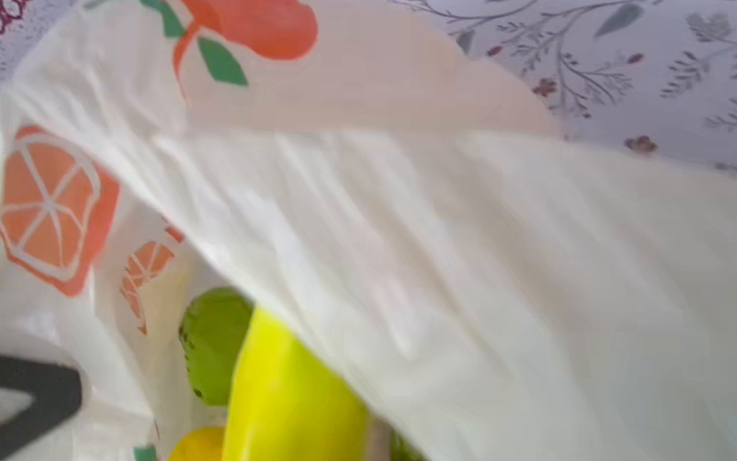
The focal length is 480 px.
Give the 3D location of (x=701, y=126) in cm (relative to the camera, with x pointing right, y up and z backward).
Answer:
(18.8, 5.5, -31.6)

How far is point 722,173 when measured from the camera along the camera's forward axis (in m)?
0.301

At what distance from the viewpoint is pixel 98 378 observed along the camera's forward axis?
0.542 feet

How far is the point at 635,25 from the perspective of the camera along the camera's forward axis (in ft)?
1.171

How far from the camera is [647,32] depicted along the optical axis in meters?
0.352

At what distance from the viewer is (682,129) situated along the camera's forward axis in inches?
12.54

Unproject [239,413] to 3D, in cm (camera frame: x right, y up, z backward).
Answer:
(-2.0, -2.6, -6.7)

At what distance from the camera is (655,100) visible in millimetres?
331

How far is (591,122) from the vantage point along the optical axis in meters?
0.336

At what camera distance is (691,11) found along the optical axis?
0.350 metres

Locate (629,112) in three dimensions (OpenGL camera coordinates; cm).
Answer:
(15.7, 6.7, -33.2)

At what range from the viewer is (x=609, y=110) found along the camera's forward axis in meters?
0.337
